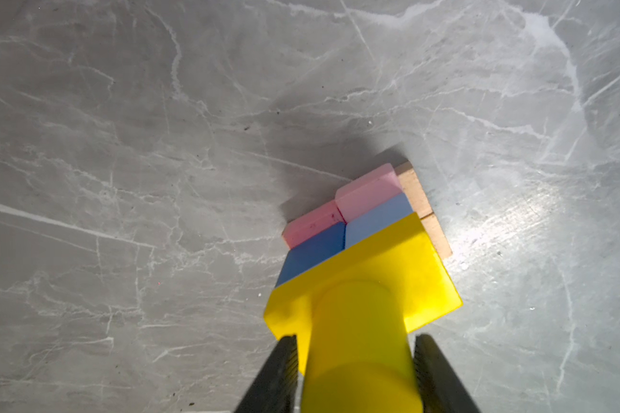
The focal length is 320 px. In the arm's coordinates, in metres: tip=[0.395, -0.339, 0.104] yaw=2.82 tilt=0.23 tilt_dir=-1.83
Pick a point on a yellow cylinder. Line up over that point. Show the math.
Yellow cylinder: pixel (359, 394)
Going straight down, the gripper lands at: (353, 356)
Offset right in the image ≈ 0.002 m
Offset up in the image ≈ 0.007 m, after correcting for the viewing angle (in raw pixels, the point is below the landing spot)
Image right, in the arm's axes = (cos(yaw), sin(yaw)) = (cos(2.82), sin(2.82)) = (-0.949, 0.316)
Image up, in the arm's axes = (-sin(yaw), cos(yaw)) = (-0.316, -0.949)
Move = offset right × image right + offset up × image up = 0.002 × (-0.949, 0.316) + 0.007 × (-0.316, -0.949) = (-0.004, -0.006) m
New position = tip + move = (0.395, -0.339) + (-0.004, -0.006) = (0.391, -0.345) m
Distance to move = √((-0.004)² + (-0.006)²) = 0.007 m
Lined up before moving (within 0.02 m)? 0.007 < 0.02, so yes
